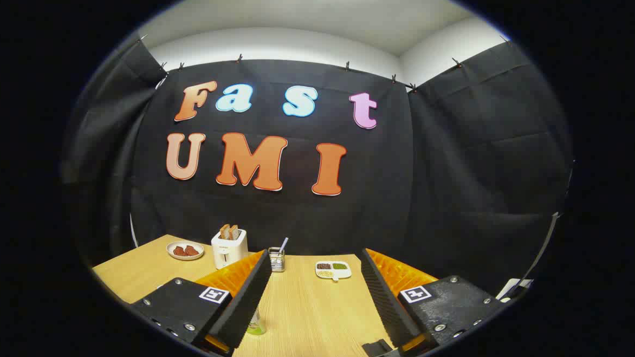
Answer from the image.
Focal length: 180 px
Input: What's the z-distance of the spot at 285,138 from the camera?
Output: 88.1cm.
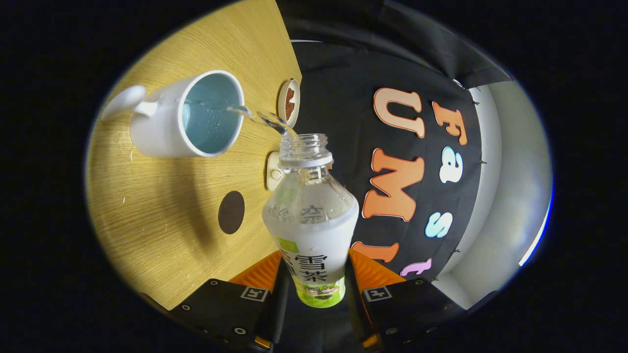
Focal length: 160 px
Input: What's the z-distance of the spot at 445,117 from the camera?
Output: 71.7cm.
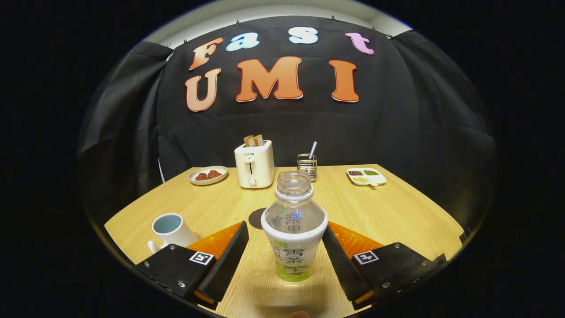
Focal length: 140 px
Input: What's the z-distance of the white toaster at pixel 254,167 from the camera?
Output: 48.3cm.
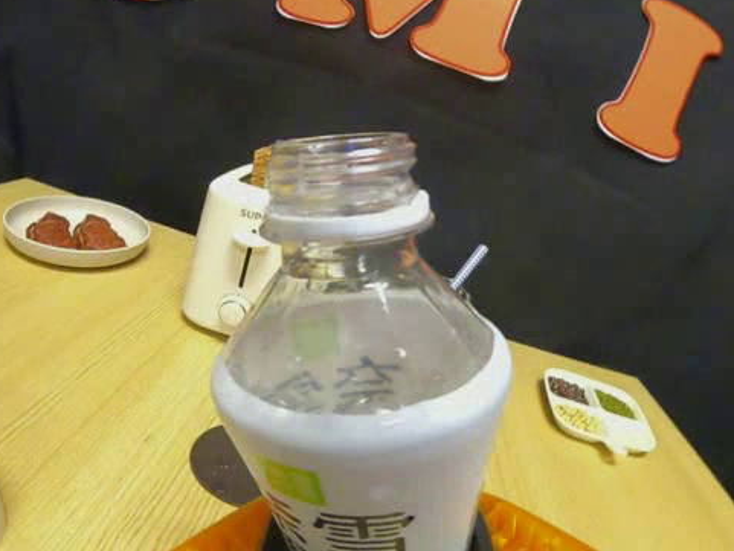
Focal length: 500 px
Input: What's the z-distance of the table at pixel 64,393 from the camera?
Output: 34.5cm.
